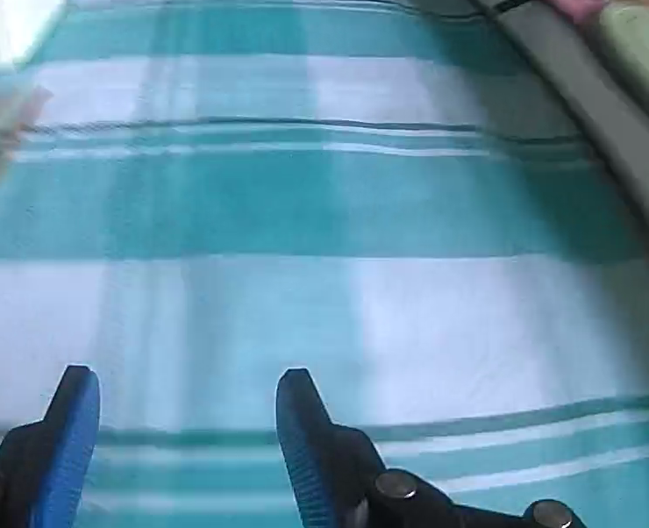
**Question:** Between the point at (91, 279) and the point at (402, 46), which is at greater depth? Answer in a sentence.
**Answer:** It's the point at (402, 46).

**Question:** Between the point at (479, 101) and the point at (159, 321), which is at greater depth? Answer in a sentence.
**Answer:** It's the point at (479, 101).

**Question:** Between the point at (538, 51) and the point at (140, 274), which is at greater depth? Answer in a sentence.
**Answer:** It's the point at (538, 51).

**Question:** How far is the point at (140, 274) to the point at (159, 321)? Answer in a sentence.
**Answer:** My estimate is 1 in.

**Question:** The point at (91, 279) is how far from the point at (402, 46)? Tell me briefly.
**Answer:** 11 in or so.

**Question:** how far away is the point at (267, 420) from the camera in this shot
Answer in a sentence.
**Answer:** It's 7 in away.

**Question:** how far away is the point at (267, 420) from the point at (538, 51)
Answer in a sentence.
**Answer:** I'd say 13 in.

